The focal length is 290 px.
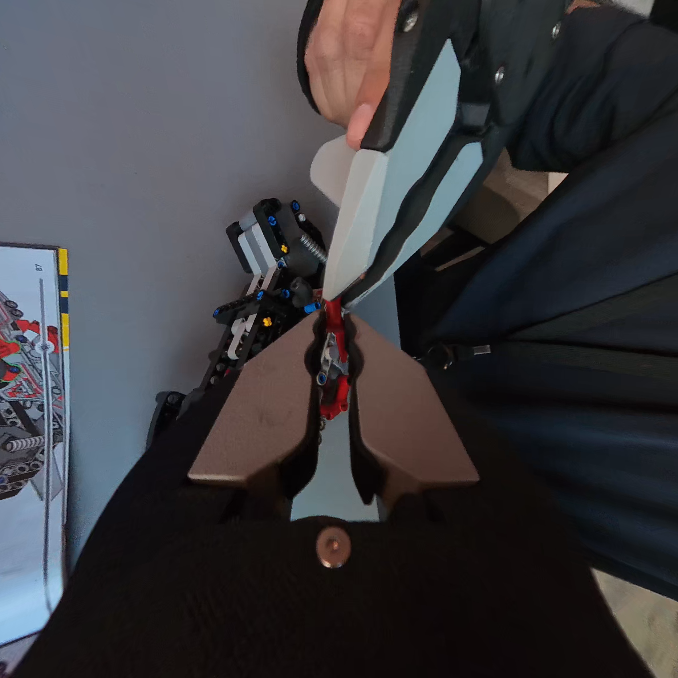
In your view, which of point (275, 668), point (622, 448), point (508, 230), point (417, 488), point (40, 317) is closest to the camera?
point (275, 668)

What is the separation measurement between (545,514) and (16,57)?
1.025 feet

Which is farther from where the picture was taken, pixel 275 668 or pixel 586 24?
pixel 586 24

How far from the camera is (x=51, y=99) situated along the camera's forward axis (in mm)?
171

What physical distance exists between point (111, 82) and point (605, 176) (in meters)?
0.36

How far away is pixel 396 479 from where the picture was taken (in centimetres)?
6.5

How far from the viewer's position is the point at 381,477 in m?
0.07

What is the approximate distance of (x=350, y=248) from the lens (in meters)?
0.13

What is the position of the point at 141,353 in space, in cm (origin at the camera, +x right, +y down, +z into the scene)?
(-11.9, 0.9, 17.6)

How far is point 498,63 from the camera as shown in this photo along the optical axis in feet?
0.38

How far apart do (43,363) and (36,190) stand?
9.6cm

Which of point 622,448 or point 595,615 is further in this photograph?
point 622,448

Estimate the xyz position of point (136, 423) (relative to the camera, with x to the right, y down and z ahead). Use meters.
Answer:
(-0.117, 0.050, 0.169)

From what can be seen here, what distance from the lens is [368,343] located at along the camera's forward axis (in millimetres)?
108

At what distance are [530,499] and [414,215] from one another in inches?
4.85

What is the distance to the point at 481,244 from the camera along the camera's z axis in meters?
0.46

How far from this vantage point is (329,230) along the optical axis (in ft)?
0.85

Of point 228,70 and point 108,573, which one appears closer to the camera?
point 108,573

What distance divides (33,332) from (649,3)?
0.984ft

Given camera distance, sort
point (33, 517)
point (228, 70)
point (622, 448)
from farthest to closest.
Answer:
point (228, 70)
point (622, 448)
point (33, 517)

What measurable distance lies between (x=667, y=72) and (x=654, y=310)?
0.588 feet

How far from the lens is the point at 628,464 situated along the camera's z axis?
0.20 meters

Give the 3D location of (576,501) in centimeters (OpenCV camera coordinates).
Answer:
(18.3, 12.5, 22.5)
